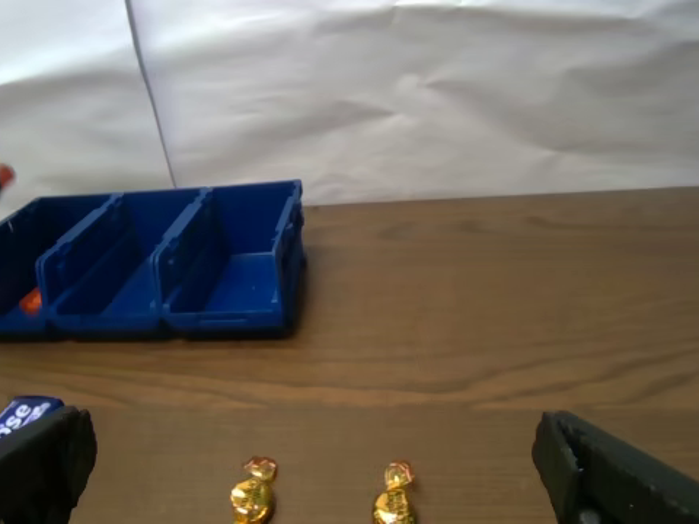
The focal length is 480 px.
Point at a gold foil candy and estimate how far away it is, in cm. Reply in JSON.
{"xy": [252, 494], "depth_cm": 26.2}
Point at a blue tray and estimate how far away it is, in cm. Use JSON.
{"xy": [207, 270], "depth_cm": 45.4}
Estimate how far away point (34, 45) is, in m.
0.552
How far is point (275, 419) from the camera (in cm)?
31.9
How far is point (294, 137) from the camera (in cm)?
57.2
